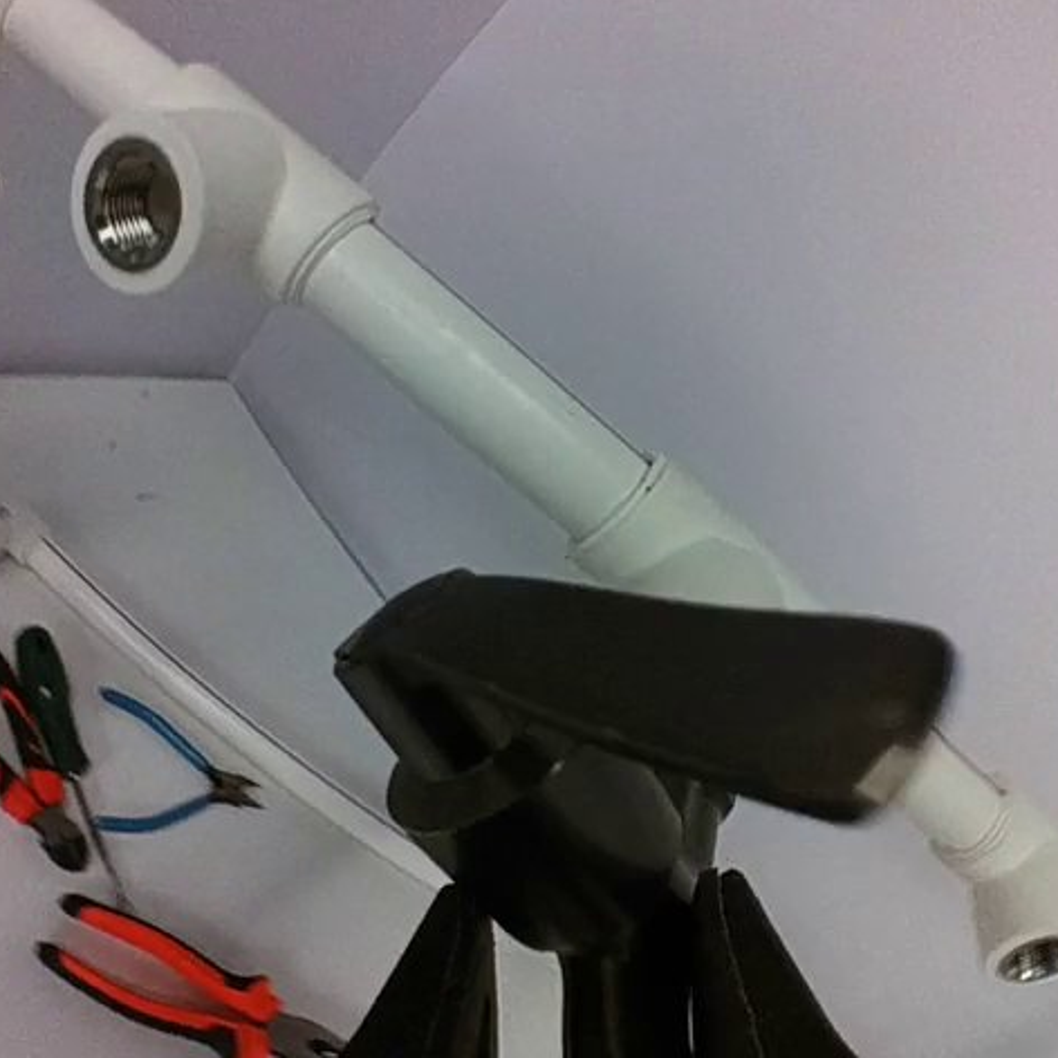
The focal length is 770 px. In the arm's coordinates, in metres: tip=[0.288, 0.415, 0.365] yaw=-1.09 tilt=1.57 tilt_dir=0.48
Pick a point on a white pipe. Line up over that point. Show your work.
White pipe: pixel (427, 339)
Where the gripper would land: (597, 914)
Offset right in the picture ≈ -0.061 m
Offset up in the picture ≈ 0.099 m
Picture right, in the arm's axes = (cos(yaw), sin(yaw)) = (cos(-1.09), sin(-1.09)) = (0.462, -0.887)
Picture up, in the arm's axes = (-sin(yaw), cos(yaw)) = (0.887, 0.462)
Move = offset right × picture right + offset up × picture up = -0.061 × (0.462, -0.887) + 0.099 × (0.887, 0.462) = (0.060, 0.100) m
New position = tip + move = (0.288, 0.415) + (0.060, 0.100) = (0.348, 0.515) m
Distance to move = √(0.060² + 0.100²) = 0.117 m
Already lined up (within 0.02 m)? 0.117 ≥ 0.02, so no
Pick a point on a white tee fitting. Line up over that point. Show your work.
White tee fitting: pixel (193, 178)
Where the gripper would land: (597, 914)
Offset right in the picture ≈ -0.116 m
Offset up in the picture ≈ 0.078 m
Picture right, in the arm's axes = (cos(yaw), sin(yaw)) = (cos(-1.09), sin(-1.09)) = (0.462, -0.887)
Picture up, in the arm's axes = (-sin(yaw), cos(yaw)) = (0.887, 0.462)
Move = offset right × picture right + offset up × picture up = -0.116 × (0.462, -0.887) + 0.078 × (0.887, 0.462) = (0.016, 0.139) m
New position = tip + move = (0.288, 0.415) + (0.016, 0.139) = (0.304, 0.554) m
Distance to move = √(0.016² + 0.139²) = 0.140 m
Already lined up (within 0.02 m)? 0.140 ≥ 0.02, so no
